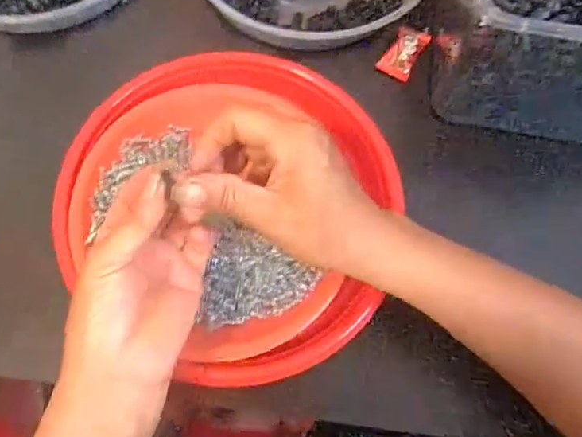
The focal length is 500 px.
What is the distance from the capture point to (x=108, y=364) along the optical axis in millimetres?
249

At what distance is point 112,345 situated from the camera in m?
0.249

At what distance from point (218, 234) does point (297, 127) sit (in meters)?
0.129

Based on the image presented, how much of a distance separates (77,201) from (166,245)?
0.094 metres

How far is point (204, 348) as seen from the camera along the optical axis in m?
0.328

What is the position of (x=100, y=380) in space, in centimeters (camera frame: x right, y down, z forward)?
(-9.4, 7.8, 24.9)

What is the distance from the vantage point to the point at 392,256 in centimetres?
28.5

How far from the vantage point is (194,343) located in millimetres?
329

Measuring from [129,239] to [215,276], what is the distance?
10.2 cm

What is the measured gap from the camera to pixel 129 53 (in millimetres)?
448

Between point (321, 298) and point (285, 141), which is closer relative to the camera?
point (285, 141)

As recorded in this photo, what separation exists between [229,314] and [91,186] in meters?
0.132

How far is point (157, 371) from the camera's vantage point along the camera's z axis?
0.267 meters

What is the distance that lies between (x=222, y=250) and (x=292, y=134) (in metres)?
0.124

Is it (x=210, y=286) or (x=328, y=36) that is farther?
(x=328, y=36)

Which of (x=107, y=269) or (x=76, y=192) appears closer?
(x=107, y=269)

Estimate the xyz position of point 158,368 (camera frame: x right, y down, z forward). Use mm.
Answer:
(-70, 77, 267)

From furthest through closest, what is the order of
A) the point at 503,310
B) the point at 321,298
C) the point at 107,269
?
the point at 321,298 → the point at 503,310 → the point at 107,269

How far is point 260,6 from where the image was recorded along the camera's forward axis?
0.435m

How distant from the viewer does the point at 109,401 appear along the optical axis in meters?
0.253

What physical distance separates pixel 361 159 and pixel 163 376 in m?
0.211

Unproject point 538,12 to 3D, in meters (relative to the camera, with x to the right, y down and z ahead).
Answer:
(0.162, -0.137, 0.338)

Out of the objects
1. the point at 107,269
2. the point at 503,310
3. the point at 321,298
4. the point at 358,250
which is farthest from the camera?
the point at 321,298
